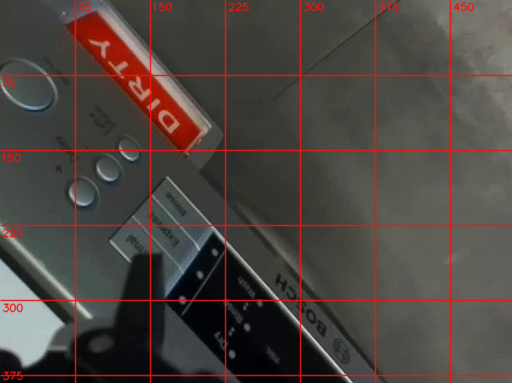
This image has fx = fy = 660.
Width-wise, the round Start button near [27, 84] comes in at 2.2 cm.
